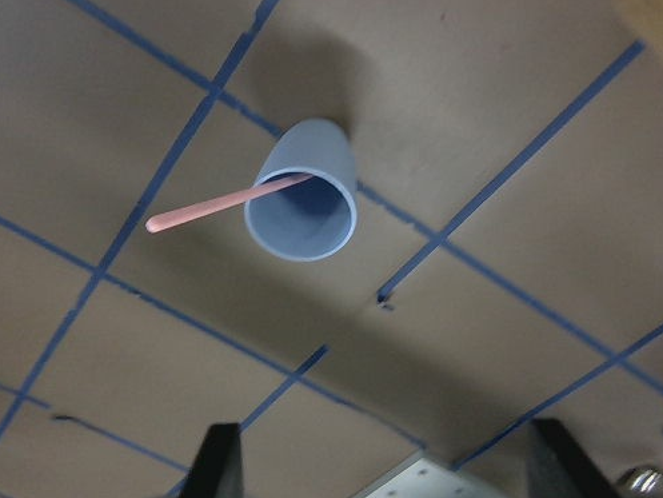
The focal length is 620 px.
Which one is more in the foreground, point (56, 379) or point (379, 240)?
Point (379, 240).
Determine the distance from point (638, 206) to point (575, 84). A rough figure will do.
13 cm.
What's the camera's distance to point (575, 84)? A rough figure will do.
47 cm.
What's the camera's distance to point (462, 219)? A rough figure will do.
55 cm.
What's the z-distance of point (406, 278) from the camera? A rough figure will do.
60 cm.
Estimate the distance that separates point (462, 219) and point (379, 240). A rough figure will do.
8 cm.
